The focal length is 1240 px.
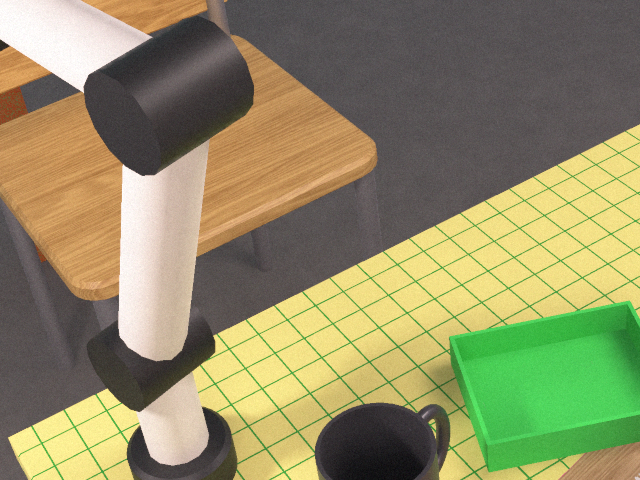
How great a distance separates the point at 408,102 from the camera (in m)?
2.499

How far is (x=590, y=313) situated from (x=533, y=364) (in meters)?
0.060

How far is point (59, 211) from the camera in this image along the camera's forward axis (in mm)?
1582

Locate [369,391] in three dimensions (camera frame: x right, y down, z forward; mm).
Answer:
(39, 118, 968)

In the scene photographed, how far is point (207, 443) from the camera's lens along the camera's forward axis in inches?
35.41

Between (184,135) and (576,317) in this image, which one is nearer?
(184,135)

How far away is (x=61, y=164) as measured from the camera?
5.454 ft

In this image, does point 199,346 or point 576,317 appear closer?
point 199,346

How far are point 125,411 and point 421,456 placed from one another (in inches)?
10.65

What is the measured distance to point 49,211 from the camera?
1585 mm

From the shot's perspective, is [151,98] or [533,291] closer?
[151,98]

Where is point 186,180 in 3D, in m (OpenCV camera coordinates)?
(-0.072, -0.032, 0.664)

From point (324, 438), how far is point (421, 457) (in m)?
0.071

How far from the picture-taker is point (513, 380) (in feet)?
3.131

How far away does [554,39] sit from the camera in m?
2.616

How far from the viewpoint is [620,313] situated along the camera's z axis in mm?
971

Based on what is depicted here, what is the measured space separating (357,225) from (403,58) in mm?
556

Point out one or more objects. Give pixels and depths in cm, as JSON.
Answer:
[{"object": "mug", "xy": [383, 443], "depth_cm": 84.0}]
